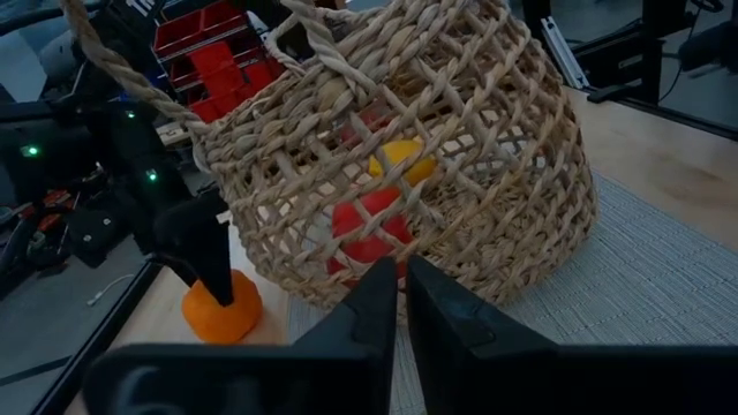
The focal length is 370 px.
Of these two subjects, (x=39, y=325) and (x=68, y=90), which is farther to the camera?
(x=39, y=325)

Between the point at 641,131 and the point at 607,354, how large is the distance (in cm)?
53.3

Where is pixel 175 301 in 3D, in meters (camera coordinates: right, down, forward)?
(-0.253, 0.116, 0.479)

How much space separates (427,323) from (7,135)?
1.120 ft

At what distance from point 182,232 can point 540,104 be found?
275mm

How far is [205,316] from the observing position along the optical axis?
0.355 meters

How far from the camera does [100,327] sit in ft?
1.543

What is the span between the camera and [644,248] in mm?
299

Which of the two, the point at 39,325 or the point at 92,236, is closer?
the point at 92,236

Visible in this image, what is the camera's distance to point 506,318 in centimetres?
6.7

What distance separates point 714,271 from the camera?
0.260 meters

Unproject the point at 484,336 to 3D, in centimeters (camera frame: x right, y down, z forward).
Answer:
(1.9, 2.1, 6.2)

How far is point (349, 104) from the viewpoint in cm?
17.1

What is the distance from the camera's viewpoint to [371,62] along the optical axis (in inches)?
6.73

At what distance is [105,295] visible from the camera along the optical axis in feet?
8.062

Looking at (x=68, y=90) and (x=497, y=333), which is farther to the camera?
(x=68, y=90)

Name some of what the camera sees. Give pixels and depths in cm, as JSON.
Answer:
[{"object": "orange", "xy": [221, 317], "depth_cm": 35.8}]

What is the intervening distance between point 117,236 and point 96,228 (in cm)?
2.1
